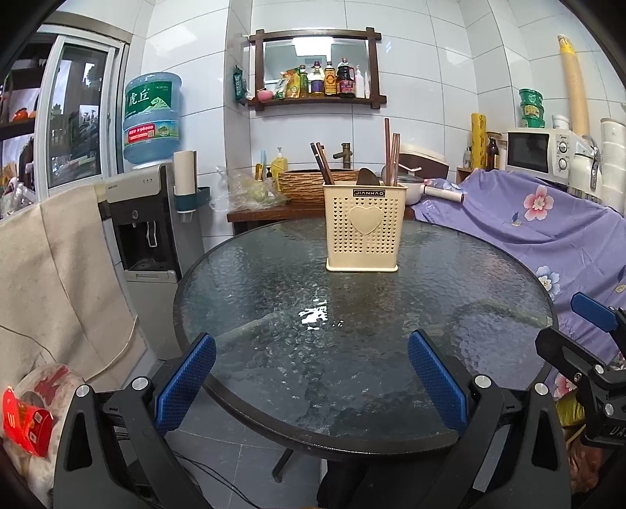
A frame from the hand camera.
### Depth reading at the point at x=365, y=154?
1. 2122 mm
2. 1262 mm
2. 1262 mm

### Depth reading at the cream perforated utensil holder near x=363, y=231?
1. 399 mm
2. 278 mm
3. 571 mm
1. 399 mm

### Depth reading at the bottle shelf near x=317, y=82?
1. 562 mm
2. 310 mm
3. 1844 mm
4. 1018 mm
4. 1018 mm

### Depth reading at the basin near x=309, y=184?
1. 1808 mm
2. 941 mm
2. 941 mm

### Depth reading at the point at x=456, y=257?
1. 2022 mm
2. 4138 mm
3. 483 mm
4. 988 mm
3. 483 mm

